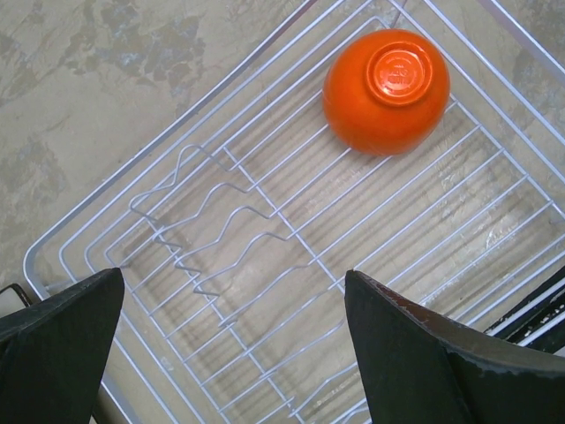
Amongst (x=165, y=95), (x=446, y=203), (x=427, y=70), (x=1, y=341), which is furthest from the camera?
(x=165, y=95)

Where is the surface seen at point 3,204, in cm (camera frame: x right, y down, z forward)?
(-33.4, -0.9, 42.5)

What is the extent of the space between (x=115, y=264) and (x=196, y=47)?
10.09 inches

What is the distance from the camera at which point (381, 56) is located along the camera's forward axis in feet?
1.016

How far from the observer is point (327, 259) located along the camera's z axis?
1.289 ft

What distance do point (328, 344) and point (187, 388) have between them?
0.159 m

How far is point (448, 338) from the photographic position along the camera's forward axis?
0.083 m

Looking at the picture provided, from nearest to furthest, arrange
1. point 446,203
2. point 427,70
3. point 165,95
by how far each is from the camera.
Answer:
point 427,70 → point 446,203 → point 165,95

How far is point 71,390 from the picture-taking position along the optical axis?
100 millimetres

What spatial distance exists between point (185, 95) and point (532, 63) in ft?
1.132

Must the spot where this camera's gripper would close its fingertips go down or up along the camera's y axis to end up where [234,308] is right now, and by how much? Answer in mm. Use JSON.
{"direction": "down", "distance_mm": 77}

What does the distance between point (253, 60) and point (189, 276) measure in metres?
0.239

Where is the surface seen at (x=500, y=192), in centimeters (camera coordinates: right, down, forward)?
(20.7, -1.9, 38.0)

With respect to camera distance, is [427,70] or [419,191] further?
[419,191]

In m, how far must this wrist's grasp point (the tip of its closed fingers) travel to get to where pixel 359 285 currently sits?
0.048

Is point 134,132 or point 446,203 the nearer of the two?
point 446,203

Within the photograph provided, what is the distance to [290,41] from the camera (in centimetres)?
40.1

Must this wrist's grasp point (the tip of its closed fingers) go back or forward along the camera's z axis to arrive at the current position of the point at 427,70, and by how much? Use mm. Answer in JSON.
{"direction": "forward", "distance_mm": 158}

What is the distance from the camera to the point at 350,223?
39.1 cm

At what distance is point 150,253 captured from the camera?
0.408 m

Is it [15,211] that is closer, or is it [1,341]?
[1,341]

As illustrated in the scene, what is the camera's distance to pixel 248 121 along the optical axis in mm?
403

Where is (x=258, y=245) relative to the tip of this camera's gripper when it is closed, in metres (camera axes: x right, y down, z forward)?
(-0.007, 0.010, 0.252)

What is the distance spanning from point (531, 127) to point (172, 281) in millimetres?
388

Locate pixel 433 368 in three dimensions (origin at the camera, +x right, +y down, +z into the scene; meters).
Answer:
(0.030, 0.031, 0.078)

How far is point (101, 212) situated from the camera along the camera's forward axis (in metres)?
0.412

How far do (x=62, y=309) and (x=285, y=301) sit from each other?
0.313 metres
